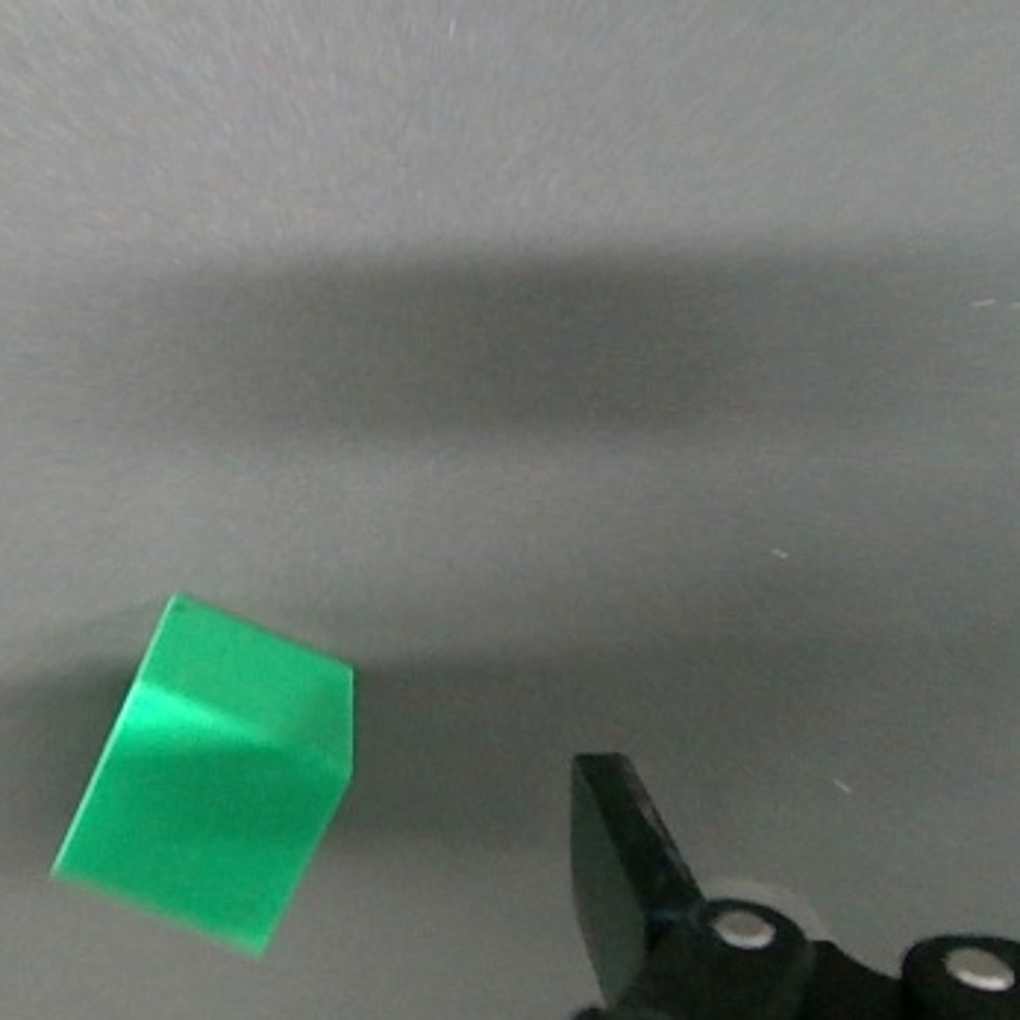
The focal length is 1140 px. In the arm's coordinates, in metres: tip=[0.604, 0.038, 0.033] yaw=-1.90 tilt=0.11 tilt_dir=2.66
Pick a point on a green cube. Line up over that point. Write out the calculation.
Green cube: at (204, 774)
Spot straight below the gripper: (277, 827)
Error right in the picture ~ -0.011 m
Error up in the picture ~ 0.009 m
Picture right, in the arm's axes = (cos(yaw), sin(yaw)) = (cos(-1.90), sin(-1.90)) = (-0.323, -0.946)
Picture up, in the arm's axes = (-sin(yaw), cos(yaw)) = (0.946, -0.323)
Move = error right * picture right + error up * picture up = -0.011 * (-0.323, -0.946) + 0.009 * (0.946, -0.323) = (0.012, 0.007) m
Target = tip + move = (0.604, 0.038) + (0.012, 0.007) = (0.616, 0.045) m
Length of the move = sqrt(0.012**2 + 0.007**2) = 0.014 m
Lined up before the move (within 0.02 m)? 0.014 < 0.02, so yes
